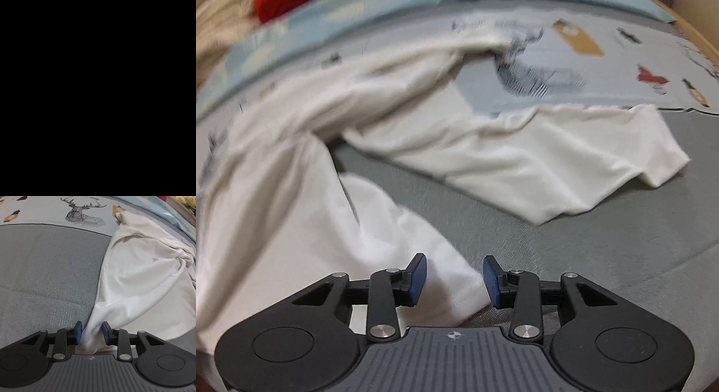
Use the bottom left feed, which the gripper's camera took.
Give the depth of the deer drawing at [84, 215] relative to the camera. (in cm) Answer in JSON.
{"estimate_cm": 30.4}
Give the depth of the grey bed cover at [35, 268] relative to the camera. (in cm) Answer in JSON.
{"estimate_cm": 20.9}
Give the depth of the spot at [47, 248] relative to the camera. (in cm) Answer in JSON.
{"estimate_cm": 23.1}
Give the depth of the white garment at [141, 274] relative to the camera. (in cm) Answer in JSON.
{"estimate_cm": 23.1}
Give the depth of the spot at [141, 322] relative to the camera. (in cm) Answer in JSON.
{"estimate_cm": 20.8}
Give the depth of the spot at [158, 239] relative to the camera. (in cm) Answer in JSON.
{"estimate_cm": 30.2}
